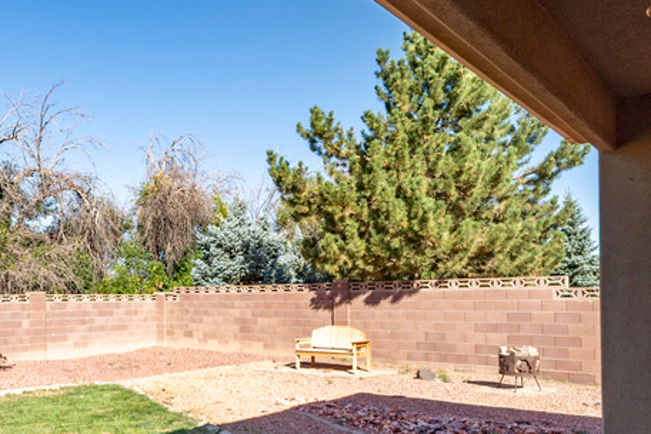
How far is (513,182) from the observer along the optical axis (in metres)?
11.9

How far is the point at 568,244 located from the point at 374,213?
18.0 ft

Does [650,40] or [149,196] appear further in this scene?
[149,196]

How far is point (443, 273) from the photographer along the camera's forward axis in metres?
10.4

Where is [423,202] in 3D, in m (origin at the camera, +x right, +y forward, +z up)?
(1.53, 9.96, 0.17)

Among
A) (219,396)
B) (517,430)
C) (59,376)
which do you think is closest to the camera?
(517,430)

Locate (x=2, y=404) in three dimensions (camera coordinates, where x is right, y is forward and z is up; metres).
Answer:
(-3.65, 6.31, -2.12)

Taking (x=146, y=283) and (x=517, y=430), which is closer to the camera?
(x=517, y=430)

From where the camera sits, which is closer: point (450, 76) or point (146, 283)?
point (450, 76)

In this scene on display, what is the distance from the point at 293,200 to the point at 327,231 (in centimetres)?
83

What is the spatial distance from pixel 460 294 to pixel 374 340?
1669 millimetres

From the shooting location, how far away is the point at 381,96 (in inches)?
452

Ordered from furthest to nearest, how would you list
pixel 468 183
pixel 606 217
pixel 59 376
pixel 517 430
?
pixel 468 183, pixel 59 376, pixel 517 430, pixel 606 217

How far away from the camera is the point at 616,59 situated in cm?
333

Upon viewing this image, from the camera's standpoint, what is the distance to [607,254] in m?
3.76

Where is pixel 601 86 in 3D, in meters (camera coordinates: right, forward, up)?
(1.50, 3.57, 0.69)

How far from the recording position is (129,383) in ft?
26.4

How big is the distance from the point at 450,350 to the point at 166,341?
635cm

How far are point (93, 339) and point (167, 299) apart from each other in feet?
6.29

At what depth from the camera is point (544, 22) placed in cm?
278

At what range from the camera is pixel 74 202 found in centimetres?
1404

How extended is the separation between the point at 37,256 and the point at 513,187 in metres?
9.68

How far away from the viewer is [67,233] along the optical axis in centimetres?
1376
